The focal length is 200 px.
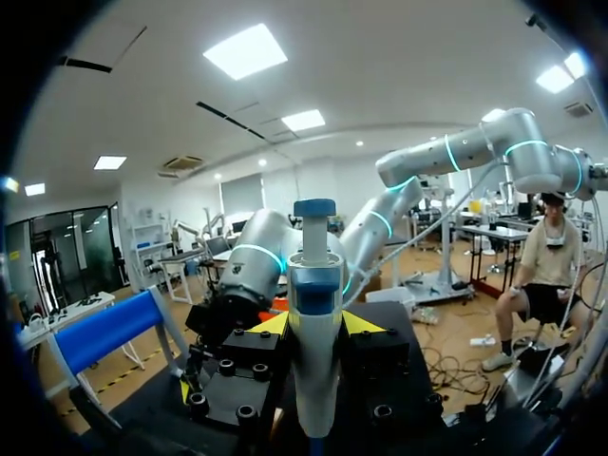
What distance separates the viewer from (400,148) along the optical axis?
178.65 inches

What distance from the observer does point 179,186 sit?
4.556 meters

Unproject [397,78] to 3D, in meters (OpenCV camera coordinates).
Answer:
(1.006, -1.913, 1.691)

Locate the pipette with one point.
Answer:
[313, 286]

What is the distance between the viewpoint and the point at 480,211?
3.212 metres

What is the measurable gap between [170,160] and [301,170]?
3346 millimetres

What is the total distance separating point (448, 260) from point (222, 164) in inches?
181.59

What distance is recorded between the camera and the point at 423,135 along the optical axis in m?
3.463

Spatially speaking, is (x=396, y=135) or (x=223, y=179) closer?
(x=396, y=135)

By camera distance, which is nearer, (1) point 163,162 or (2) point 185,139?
(2) point 185,139

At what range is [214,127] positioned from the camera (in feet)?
8.021

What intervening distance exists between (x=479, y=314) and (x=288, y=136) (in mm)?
4014

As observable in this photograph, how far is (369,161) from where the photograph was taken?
4917mm

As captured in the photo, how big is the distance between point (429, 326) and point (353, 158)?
14.866ft

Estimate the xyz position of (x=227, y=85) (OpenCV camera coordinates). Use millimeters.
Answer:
(-920, -1628, 1555)

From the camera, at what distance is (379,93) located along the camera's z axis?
2101mm

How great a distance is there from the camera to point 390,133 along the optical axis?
3473 mm

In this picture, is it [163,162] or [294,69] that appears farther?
[163,162]
